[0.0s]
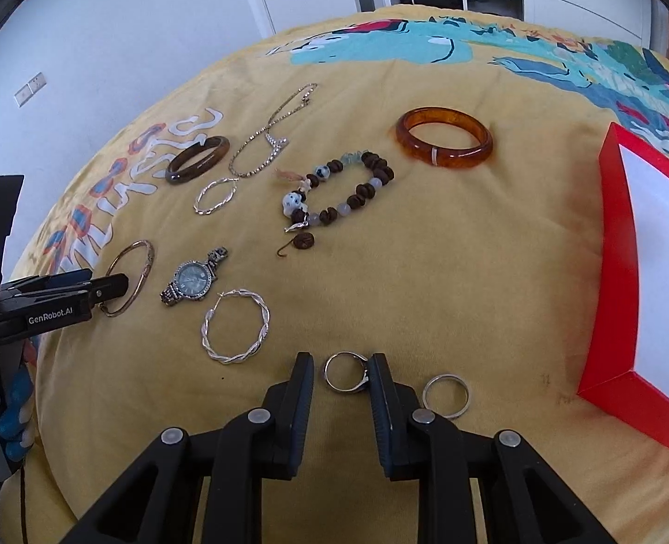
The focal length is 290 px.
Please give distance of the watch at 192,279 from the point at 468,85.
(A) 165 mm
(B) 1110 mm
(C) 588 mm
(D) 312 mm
D
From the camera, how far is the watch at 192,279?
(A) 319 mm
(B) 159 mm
B
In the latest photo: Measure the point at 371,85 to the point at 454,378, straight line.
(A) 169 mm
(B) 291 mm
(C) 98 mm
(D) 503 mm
B
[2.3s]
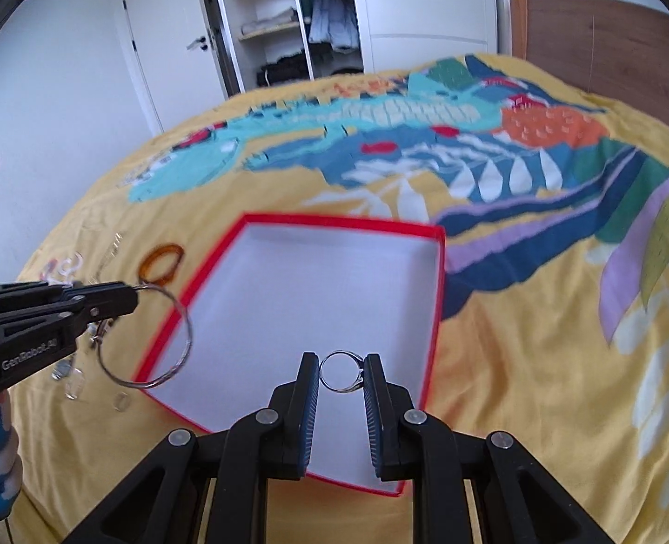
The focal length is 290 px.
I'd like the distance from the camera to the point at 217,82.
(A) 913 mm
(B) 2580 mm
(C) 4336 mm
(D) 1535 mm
D
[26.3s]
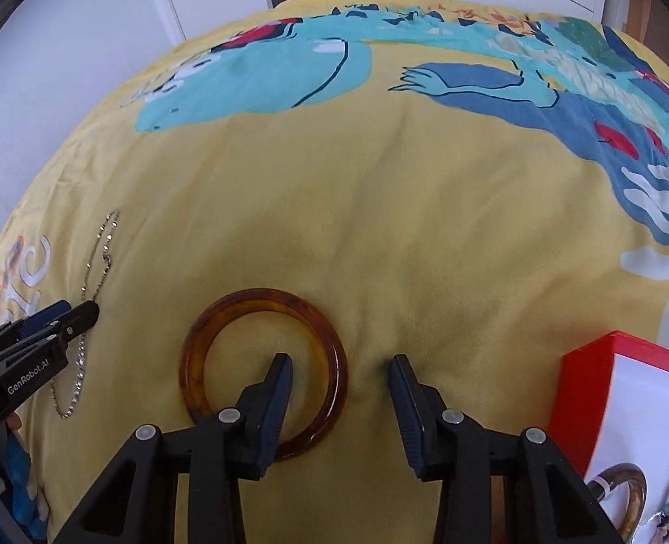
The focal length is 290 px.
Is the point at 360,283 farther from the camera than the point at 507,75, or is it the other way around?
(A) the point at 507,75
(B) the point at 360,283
A
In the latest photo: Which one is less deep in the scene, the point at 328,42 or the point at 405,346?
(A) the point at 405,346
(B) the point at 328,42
A
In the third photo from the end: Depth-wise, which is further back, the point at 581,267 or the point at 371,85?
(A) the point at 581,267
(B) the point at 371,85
B
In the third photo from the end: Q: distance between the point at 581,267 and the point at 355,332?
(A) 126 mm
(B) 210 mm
A
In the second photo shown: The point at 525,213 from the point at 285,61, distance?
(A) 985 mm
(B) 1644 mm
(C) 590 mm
B
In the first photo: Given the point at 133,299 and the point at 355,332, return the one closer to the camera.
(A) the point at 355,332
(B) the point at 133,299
A
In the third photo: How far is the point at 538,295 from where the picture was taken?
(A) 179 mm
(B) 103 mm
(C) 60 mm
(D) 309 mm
B
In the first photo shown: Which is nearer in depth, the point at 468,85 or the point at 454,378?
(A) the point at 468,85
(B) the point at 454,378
B
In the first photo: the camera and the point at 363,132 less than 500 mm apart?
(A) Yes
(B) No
A
